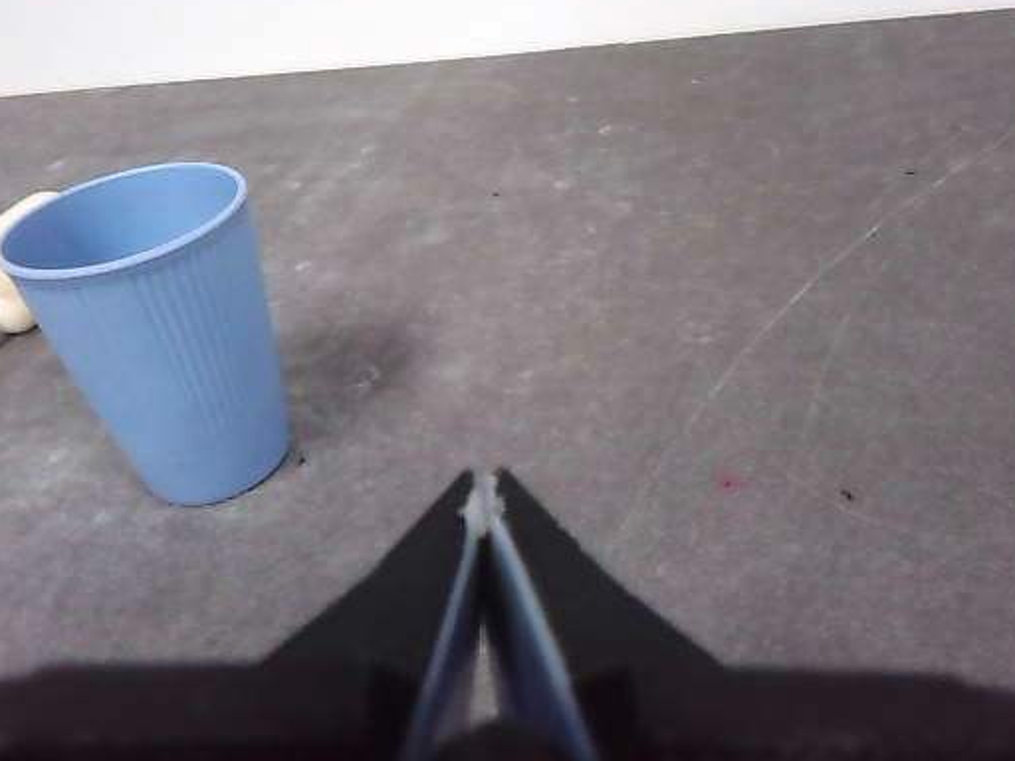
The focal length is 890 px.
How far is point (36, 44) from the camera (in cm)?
84.1
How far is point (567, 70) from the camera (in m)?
0.69
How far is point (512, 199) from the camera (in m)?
0.51
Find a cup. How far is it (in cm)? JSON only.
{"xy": [137, 272], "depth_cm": 24.3}
